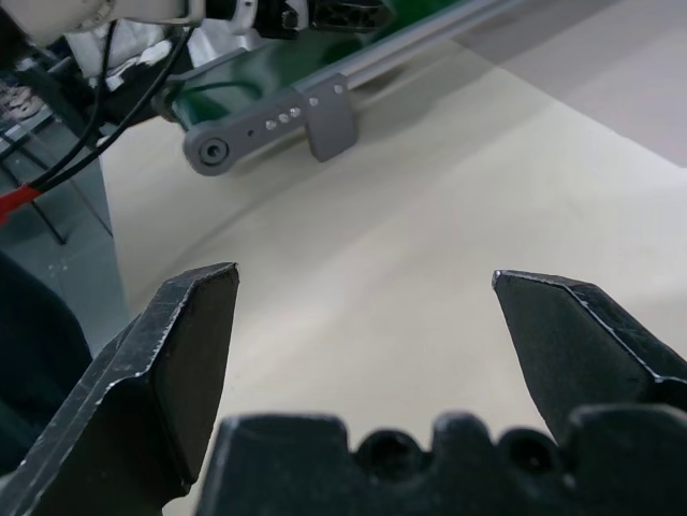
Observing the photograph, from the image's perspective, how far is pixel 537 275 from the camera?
9.0cm

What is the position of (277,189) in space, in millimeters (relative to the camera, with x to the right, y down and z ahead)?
(-49, -54, 341)

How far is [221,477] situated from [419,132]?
1.105ft

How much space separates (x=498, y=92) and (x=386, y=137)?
4.08 inches

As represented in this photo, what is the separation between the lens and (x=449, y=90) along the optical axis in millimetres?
373

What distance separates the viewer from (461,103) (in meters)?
0.359

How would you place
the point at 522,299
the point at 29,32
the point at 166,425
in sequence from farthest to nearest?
the point at 29,32
the point at 522,299
the point at 166,425

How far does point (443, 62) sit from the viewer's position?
0.404 m

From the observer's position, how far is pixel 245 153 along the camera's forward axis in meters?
0.310

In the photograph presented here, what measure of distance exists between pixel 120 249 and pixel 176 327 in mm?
313

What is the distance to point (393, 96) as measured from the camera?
386 millimetres

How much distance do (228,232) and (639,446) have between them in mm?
299

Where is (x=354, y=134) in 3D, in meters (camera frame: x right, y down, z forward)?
(0.014, -0.102, 0.352)

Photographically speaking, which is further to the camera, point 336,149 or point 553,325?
point 336,149

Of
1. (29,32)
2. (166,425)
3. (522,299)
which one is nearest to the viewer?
(166,425)

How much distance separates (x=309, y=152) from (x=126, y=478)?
1.075 ft

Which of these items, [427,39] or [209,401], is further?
[427,39]

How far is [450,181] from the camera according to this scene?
306mm

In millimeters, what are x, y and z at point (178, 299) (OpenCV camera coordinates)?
(-27, 7, 71)

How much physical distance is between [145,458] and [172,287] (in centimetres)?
2.8

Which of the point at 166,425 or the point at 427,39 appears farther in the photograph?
the point at 427,39

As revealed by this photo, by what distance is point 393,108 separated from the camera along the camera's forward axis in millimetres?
375

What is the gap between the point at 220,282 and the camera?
87mm
